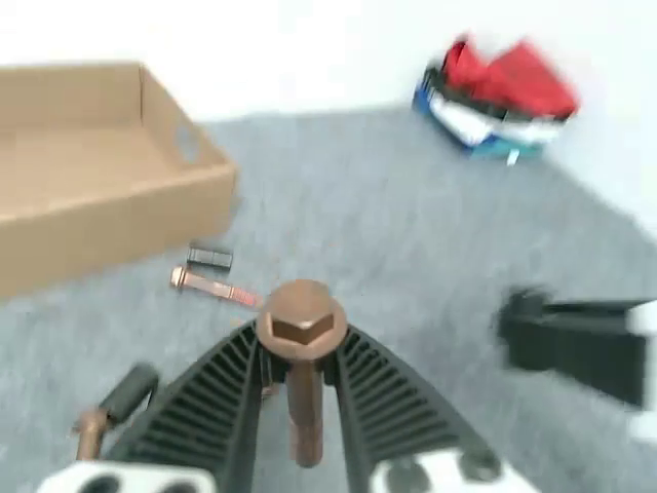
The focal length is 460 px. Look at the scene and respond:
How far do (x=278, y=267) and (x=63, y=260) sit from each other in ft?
0.527

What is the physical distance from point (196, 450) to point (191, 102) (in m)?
0.504

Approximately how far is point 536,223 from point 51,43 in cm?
54.3

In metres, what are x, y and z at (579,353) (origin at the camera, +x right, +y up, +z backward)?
(0.088, -0.037, -0.162)

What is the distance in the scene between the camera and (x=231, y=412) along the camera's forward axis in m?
0.094

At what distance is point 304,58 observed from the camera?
56.3cm

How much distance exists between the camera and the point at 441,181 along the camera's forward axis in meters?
0.575

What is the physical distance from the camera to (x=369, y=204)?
0.499m

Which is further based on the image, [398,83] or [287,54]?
[398,83]

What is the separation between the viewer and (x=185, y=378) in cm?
10.2

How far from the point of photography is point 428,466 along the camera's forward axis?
75mm

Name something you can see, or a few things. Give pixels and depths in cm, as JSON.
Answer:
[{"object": "copper bolt", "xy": [300, 319], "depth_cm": 11.4}]

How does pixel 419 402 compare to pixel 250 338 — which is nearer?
pixel 419 402

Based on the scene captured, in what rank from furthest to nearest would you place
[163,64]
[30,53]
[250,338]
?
[163,64] → [30,53] → [250,338]

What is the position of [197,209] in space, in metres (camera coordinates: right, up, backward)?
(-0.102, 0.030, -0.365)

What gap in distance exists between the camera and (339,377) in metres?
0.108

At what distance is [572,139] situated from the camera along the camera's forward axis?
0.672m

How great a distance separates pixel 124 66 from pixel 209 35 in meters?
0.094
